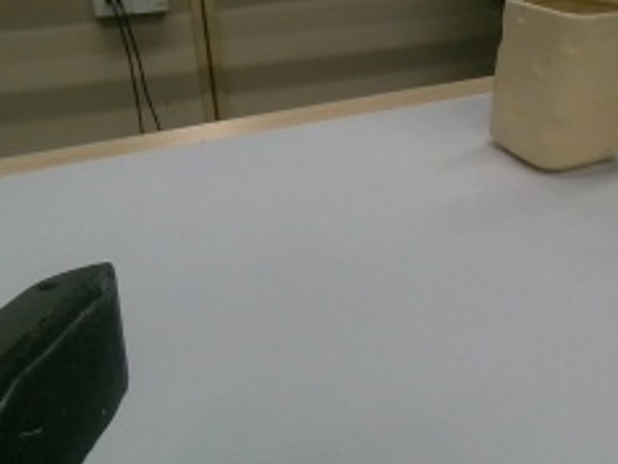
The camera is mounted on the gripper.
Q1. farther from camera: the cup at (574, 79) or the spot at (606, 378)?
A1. The cup at (574, 79)

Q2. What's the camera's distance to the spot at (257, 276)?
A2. 31.0 centimeters

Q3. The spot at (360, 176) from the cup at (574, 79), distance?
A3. 15.4 centimeters

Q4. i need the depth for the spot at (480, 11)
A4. 179.3 centimeters

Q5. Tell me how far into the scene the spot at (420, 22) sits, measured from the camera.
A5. 172.5 centimeters

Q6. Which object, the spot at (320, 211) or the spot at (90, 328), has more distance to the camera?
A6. The spot at (320, 211)

